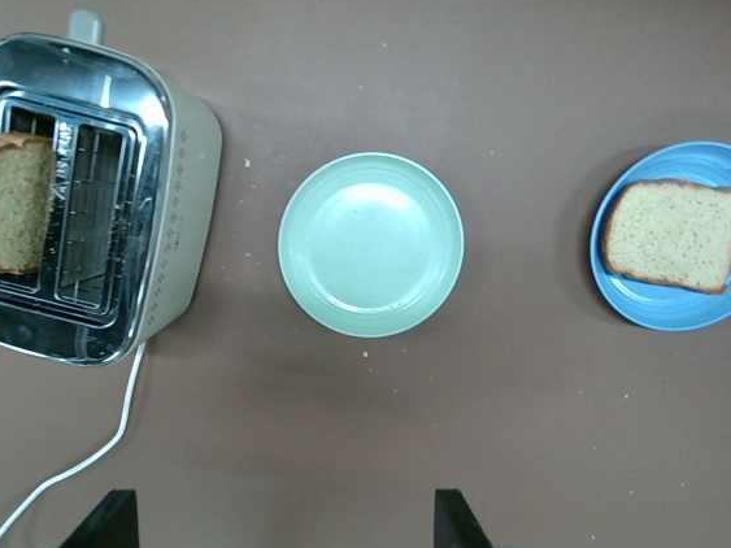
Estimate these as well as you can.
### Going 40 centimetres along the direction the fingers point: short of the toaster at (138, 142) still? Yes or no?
No

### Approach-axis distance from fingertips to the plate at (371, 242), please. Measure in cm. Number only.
40.3

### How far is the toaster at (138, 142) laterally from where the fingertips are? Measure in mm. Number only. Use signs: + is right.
-125

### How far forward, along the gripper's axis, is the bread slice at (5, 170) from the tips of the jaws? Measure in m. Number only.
0.207

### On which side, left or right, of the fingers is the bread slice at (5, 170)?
left

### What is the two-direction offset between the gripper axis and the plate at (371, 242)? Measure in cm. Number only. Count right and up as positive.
[6.7, 10.1]

